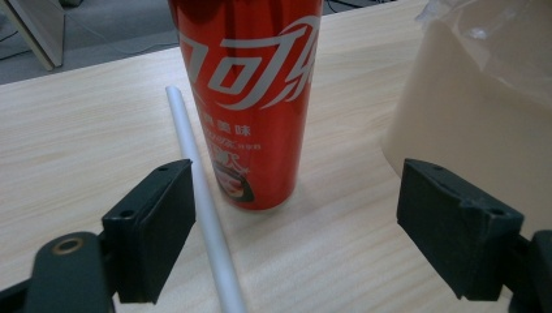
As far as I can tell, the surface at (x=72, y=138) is 9 inches from the camera.
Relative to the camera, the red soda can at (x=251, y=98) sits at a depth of 4 inches.
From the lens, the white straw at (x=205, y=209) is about 7 inches away.
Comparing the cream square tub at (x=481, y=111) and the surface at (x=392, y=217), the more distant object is the surface at (x=392, y=217).
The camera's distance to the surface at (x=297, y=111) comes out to 5 inches.
